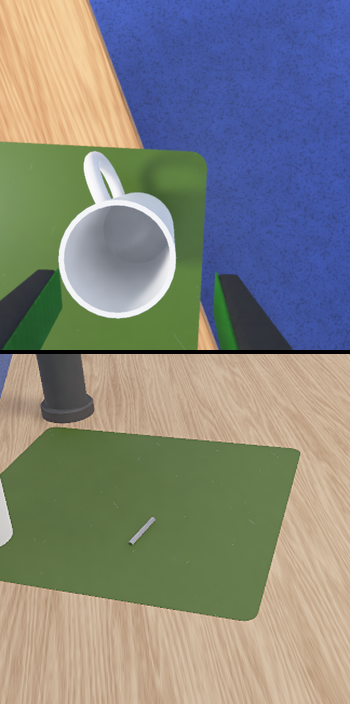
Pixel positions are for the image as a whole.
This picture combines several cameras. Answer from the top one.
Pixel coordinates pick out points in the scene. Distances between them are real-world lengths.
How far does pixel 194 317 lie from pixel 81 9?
30.4 cm

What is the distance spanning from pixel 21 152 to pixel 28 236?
78mm

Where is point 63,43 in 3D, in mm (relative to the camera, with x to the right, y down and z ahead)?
(-104, -123, 273)

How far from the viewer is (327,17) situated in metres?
0.957

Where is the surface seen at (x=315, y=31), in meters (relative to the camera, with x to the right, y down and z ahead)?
(0.444, -0.454, 0.955)

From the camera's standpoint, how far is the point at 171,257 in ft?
0.548

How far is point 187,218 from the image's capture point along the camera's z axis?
27.2 centimetres

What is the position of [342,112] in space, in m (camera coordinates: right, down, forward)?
(0.526, -0.196, 0.952)

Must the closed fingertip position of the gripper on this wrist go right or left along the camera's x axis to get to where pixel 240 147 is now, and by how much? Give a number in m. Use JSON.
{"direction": "right", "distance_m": 0.221}

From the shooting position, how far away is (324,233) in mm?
944

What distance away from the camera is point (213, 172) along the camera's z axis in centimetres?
94.2

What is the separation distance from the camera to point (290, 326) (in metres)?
0.937

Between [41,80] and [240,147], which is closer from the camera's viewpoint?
[41,80]

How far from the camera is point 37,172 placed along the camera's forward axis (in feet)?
0.886

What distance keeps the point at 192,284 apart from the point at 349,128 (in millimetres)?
898

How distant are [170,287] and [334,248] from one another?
0.850 m

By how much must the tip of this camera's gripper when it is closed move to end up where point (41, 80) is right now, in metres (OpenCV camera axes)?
(-0.113, -0.127, 0.174)

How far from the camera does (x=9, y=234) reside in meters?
0.269

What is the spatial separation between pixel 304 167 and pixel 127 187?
814mm

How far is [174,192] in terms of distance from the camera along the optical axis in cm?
27.2

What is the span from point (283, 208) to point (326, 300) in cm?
31.2
